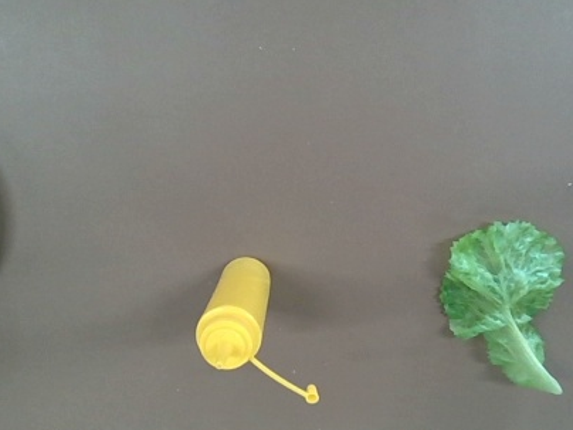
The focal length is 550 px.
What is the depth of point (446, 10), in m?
0.461
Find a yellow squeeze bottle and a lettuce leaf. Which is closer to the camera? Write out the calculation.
Yellow squeeze bottle: at (229, 331), depth ≈ 38.3 cm
Lettuce leaf: at (502, 276), depth ≈ 50.5 cm
Comparison: 38.3 < 50.5
Answer: yellow squeeze bottle
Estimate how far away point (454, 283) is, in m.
0.516
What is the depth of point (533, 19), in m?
0.461
